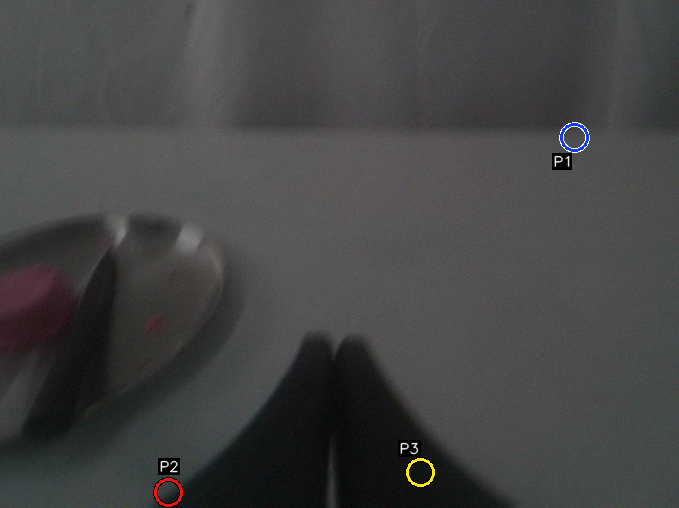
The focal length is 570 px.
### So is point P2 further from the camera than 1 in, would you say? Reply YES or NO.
YES.

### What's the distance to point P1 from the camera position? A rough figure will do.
26 in.

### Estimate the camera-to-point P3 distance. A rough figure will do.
3 in.

